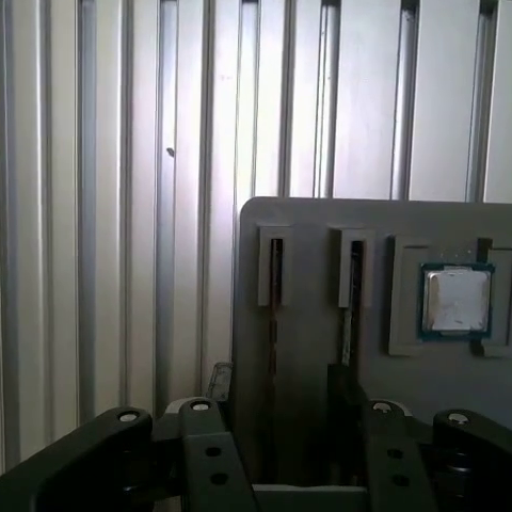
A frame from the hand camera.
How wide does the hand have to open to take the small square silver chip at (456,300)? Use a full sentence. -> The real-world width of the small square silver chip at (456,300) is close to 3.5cm.
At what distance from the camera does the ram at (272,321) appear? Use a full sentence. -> From the lens, the ram at (272,321) is about 20.8cm away.
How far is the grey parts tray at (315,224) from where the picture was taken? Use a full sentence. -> The estimated depth of the grey parts tray at (315,224) from the camera is 20.6cm.
